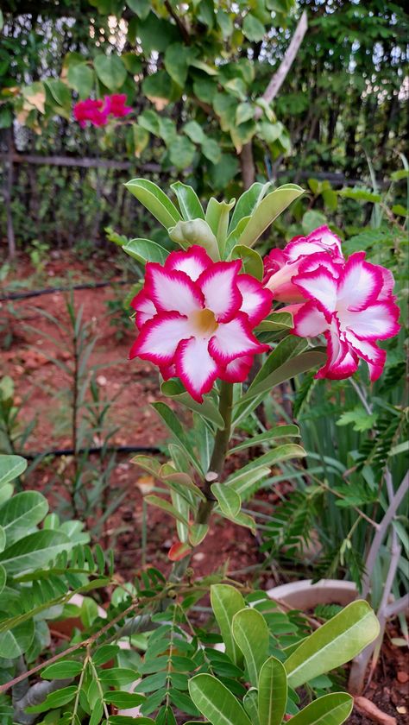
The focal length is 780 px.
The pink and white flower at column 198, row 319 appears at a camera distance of 61.7 centimeters.
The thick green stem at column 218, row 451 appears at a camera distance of 72.2 centimeters.
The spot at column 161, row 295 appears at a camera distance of 59.9 centimeters.
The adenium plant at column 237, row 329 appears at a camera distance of 59.2 centimeters.
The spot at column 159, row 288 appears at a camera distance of 59.8 centimeters.
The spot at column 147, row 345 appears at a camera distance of 60.6 centimeters.
